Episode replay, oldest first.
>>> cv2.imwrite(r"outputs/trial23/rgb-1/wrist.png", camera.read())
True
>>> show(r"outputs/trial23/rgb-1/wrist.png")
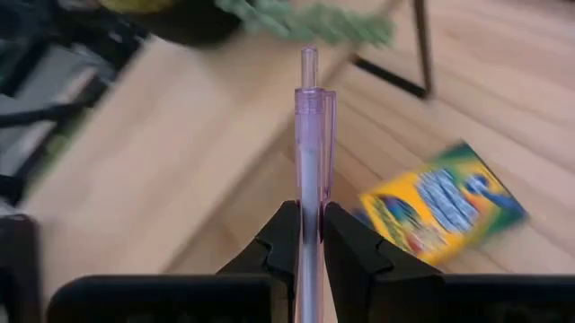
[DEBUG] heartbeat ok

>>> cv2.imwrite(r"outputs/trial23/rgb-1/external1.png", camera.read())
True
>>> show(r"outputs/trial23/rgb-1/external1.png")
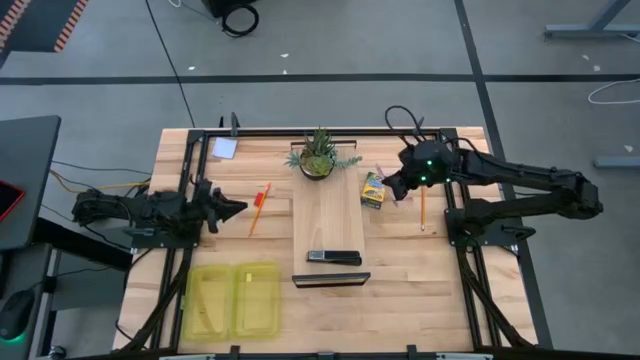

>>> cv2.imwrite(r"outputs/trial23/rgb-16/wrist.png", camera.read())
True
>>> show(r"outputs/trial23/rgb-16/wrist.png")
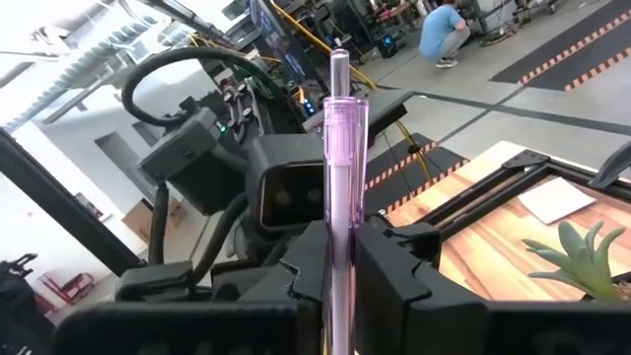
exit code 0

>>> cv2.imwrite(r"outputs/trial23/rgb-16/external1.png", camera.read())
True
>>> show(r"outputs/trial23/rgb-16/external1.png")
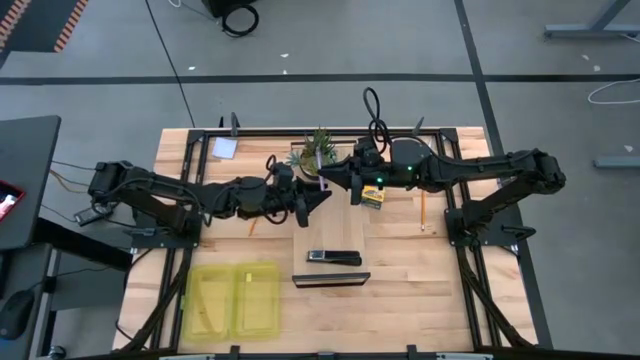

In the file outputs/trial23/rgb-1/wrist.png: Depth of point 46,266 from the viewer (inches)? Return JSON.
{"estimate_in": 9.2}
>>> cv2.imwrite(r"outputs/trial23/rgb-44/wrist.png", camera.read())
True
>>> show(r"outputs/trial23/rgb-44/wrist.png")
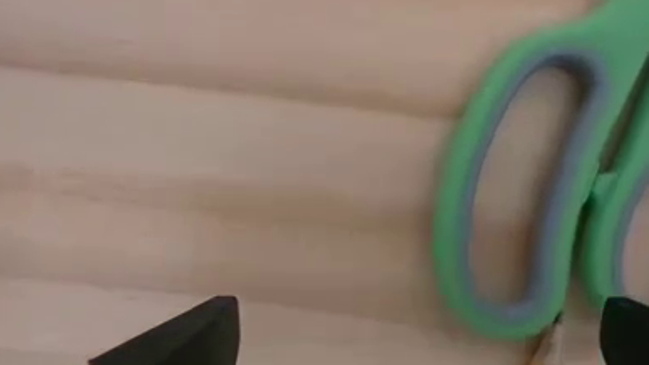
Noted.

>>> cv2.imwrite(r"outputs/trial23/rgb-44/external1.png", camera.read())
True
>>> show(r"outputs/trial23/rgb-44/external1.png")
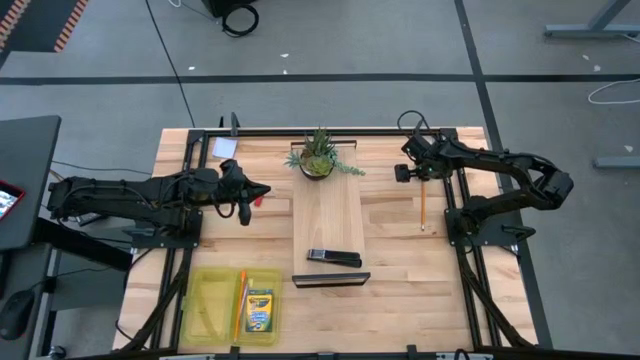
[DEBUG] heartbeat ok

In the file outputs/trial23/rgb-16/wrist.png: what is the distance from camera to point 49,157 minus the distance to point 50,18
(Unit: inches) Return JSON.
{"estimate_in": 29.0}
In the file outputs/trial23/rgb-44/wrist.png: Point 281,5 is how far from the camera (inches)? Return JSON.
{"estimate_in": 5.3}
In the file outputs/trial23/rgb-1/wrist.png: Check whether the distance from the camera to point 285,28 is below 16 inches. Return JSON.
{"estimate": true}
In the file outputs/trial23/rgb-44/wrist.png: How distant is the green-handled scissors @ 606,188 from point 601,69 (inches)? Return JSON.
{"estimate_in": 1.1}
